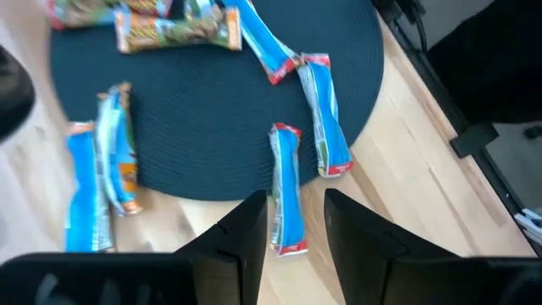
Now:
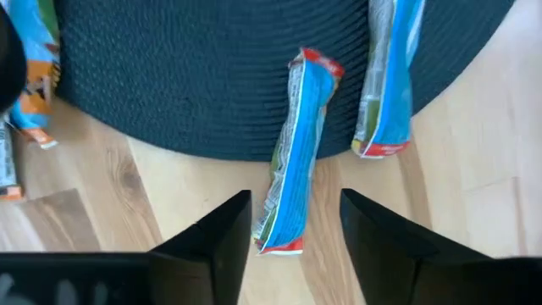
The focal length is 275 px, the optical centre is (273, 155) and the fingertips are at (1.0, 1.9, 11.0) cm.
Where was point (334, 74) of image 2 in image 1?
[296, 134]
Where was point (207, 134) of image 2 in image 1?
[228, 186]
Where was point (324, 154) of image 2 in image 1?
[304, 182]
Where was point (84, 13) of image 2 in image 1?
[147, 134]
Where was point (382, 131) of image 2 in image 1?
[332, 157]
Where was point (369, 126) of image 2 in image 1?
[324, 157]
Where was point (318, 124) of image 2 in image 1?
[295, 163]
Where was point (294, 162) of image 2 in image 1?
[285, 188]
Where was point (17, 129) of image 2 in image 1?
[120, 204]
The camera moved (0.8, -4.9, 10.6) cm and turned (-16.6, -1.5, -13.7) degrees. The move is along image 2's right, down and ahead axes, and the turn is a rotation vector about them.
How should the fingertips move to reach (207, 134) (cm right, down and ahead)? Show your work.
Same point in image 1: (228, 186)
Lens distortion: small
Without the rotation = (228, 186) rotated by (16.6, 1.5, 13.7) degrees = (238, 96)
Disparity in y = 96 − 134 = -38 px
Pixels from centre = 96 − 155 = -59 px
Depth = (focal length × move down − pixels from centre × move ahead) ÷ disparity = (275 × (-4.9) − (-59) × 10.6) ÷ (-38) = (-1347.5 − (-625.4)) ÷ (-38) = -722.1 ÷ (-38) = 19.0 cm
Right of the camera = (x − centre x) × depth ÷ focal length = (207 − 273) × 19.0 ÷ 275 = -4.6 cm
Down from the camera = (y − centre y) × depth ÷ focal length = (134 − 155) × 19.0 ÷ 275 = -1.5 cm
From the fingertips = (right, down, depth) − fingertips = (-4.6, -1.5, 19.0) − (1.0, 1.9, 11.0) = (-5.6, -3.4, 8.0) cm
If I closed now, would that point be between the fingertips? no
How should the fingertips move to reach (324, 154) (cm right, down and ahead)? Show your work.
Same point in image 1: (304, 182)
Lens distortion: small
Without the rotation = (304, 182) rotated by (16.6, 1.5, 13.7) degrees = (314, 110)
Disparity in y = 110 − 154 = -44 px
Pixels from centre = 110 − 155 = -45 px
Depth = (focal length × move down − pixels from centre × move ahead) ÷ disparity = (275 × (-4.9) − (-45) × 10.6) ÷ (-44) = (-1347.5 − (-477)) ÷ (-44) = -870.5 ÷ (-44) = 19.8 cm
Right of the camera = (x − centre x) × depth ÷ focal length = (324 − 273) × 19.8 ÷ 275 = 3.7 cm
Down from the camera = (y − centre y) × depth ÷ focal length = (154 − 155) × 19.8 ÷ 275 = -0.1 cm
From the fingertips = (right, down, depth) − fingertips = (3.7, -0.1, 19.8) − (1.0, 1.9, 11.0) = (2.7, -2.0, 8.8) cm
If I closed now, would that point be between the fingertips? no
